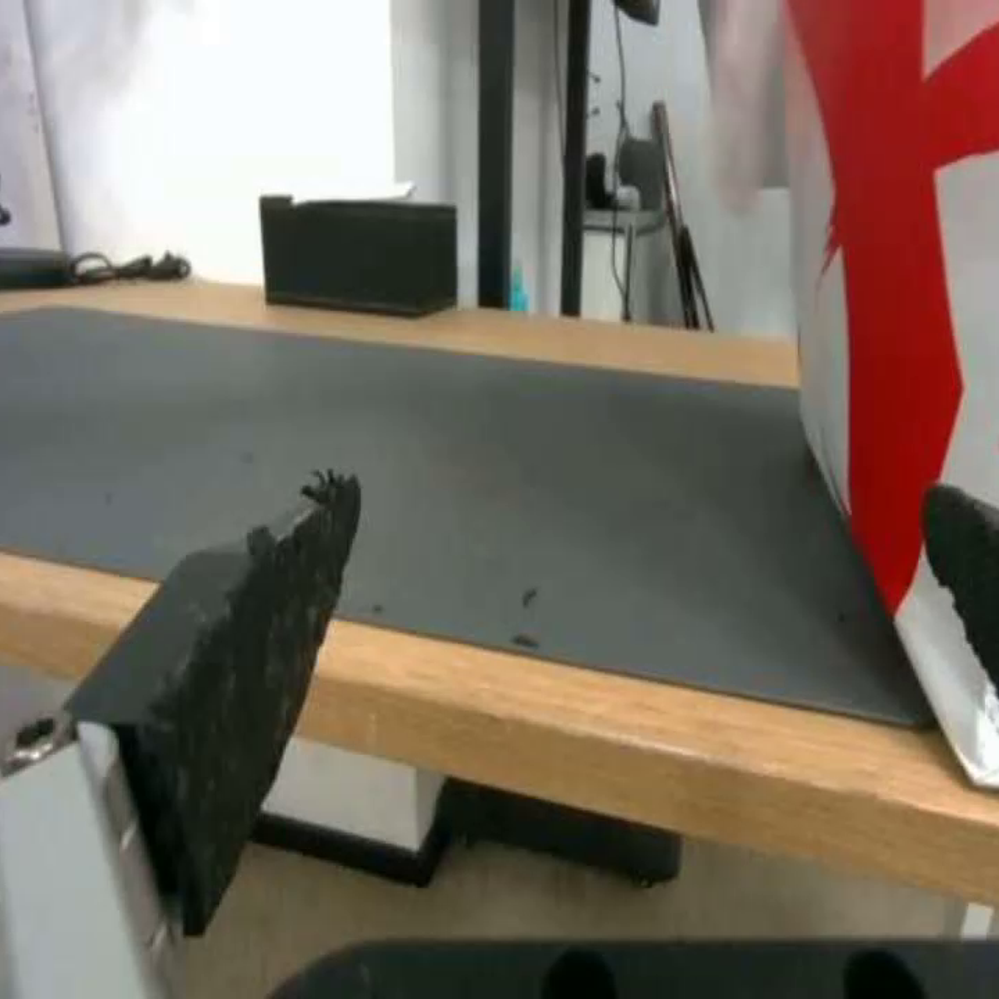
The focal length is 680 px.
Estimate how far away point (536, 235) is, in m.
1.44
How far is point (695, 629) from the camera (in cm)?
27.8
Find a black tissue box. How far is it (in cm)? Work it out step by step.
Pixel: (361, 251)
Endpoints: (263, 253), (457, 257)
Size in pixels = sqrt((457 - 263)^2 + (257 - 253)^2) = 194 px
Actual size: about 22.9 cm
Distance = focal length * actual size / size in pixels = 680 * 22.9 / 194 = 80.3 cm
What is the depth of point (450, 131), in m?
1.02
